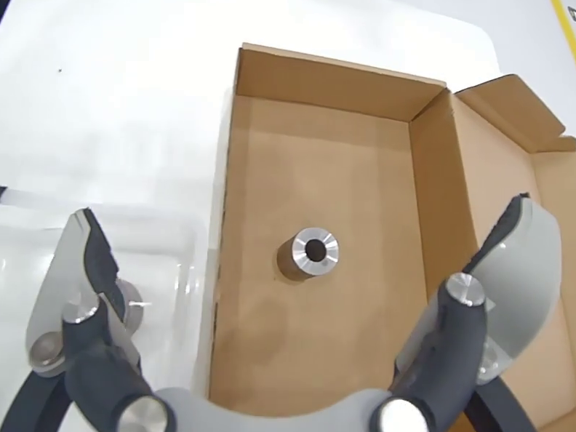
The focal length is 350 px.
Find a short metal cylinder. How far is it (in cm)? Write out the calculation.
Location: (308, 255)
Opposite edges: (302, 230), (313, 277)
Size in pixels = √((313 − 302)² + (277 − 230)²) = 48 px
Real size ≈ 3.6 cm
Depth = focal length × real size / size in pixels = 350 × 3.6 / 48 = 26.2 cm
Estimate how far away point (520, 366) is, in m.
0.278
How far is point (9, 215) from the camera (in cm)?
27.1
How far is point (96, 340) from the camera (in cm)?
7.9
